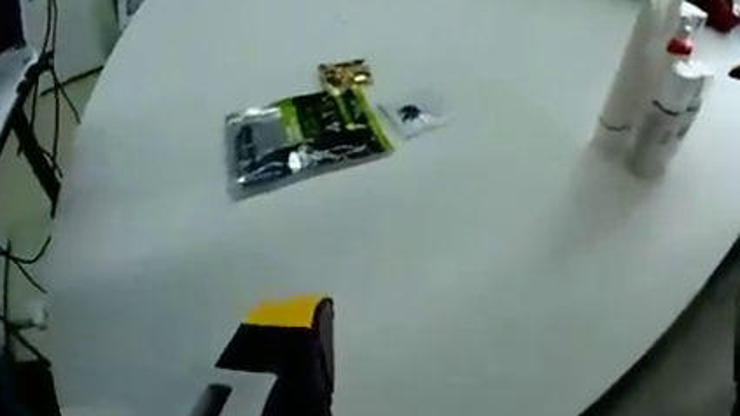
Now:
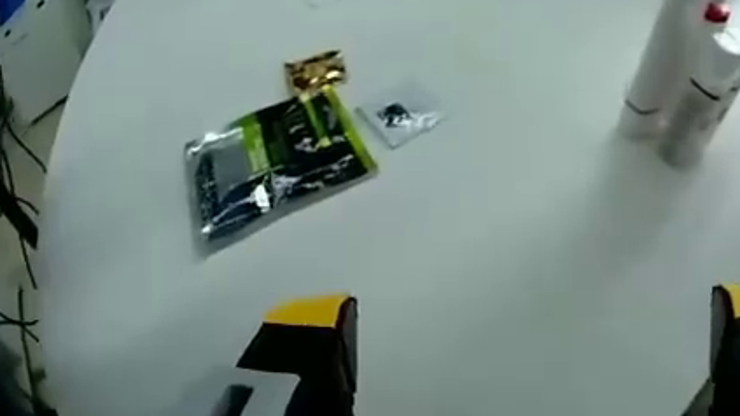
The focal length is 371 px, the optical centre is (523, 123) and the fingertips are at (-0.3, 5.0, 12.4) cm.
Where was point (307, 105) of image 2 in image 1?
[337, 98]
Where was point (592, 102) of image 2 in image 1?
[574, 121]
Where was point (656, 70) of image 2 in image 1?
[624, 93]
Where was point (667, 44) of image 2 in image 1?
[634, 72]
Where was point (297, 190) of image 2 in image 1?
[324, 159]
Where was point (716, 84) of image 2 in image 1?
[675, 104]
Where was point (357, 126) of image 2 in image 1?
[379, 118]
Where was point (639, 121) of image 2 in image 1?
[610, 136]
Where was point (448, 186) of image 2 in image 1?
[449, 170]
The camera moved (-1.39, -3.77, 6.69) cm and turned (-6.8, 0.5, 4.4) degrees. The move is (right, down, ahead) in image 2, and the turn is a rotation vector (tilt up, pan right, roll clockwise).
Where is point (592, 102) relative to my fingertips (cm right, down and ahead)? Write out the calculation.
Match in image 1: (574, 121)
Lens distortion: small
Without the rotation = (574, 121) rotated by (6.8, -0.5, -4.4) degrees = (569, 73)
Shift in y = 73 - 102 = -29 px
Pixels from centre = 73 - 123 = -50 px
Depth = (focal length * move down - pixels from centre * move ahead) / shift = (371 * (-3.77) - (-50) * 6.69) / (-29) = (-1398.67 - (-334.5)) / (-29) = -1064.17 / (-29) = 36.7 cm
Right of the camera = (x - centre x) * depth / focal length = (592 - 523) * 36.7 / 371 = 6.8 cm
Down from the camera = (y - centre y) * depth / focal length = (102 - 123) * 36.7 / 371 = -2.1 cm
Offset = (right, down, depth) - fingertips = (6.8, -2.1, 36.7) - (-0.3, 5.0, 12.4) = (7.1, -7.1, 24.3) cm
Is that point where the fingertips would close? no
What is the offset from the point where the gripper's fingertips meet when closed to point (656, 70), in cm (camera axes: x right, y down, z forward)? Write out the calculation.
Match in image 1: (624, 93)
Lens distortion: too large to triangulate
Depth ≈ 28.2 cm
Right of the camera ≈ 10.7 cm
Down from the camera ≈ -4.2 cm
Offset = (right, down, depth) - fingertips = (10.7, -4.2, 28.2) - (-0.3, 5.0, 12.4) = (11.0, -9.2, 15.8) cm
Is that point where the fingertips would close? no
